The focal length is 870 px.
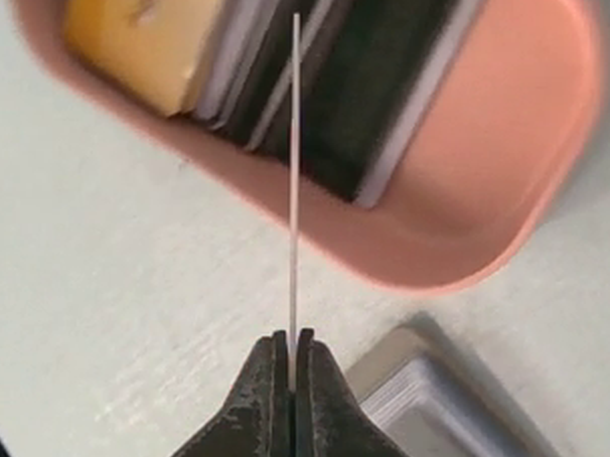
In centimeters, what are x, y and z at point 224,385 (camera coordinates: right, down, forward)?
(-3.1, 6.1, 33.4)

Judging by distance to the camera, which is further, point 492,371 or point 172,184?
point 172,184

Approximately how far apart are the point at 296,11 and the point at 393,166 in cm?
5.6

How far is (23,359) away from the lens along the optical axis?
0.379 m

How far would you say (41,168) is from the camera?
1.154ft

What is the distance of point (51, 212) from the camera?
354 mm

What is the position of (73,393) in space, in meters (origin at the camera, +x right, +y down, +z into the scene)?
(-0.099, 0.071, 0.370)

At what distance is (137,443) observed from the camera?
359 millimetres

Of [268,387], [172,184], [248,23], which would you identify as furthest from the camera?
[172,184]

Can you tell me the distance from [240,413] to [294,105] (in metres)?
0.180

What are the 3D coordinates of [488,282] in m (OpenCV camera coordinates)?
(0.059, 0.018, 0.279)

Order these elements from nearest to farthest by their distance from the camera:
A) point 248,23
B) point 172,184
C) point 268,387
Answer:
point 268,387 → point 248,23 → point 172,184

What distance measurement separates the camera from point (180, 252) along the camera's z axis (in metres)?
0.330

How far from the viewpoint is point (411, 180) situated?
0.913 ft

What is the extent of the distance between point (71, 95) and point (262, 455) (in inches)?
10.72

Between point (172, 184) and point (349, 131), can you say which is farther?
point (172, 184)

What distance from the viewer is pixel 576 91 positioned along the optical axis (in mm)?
250

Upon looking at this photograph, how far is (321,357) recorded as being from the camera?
0.426 ft

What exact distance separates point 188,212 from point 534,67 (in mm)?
137

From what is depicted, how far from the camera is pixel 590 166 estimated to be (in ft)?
0.847

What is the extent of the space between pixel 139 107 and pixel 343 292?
9.3 centimetres

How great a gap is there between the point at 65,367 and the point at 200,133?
142mm
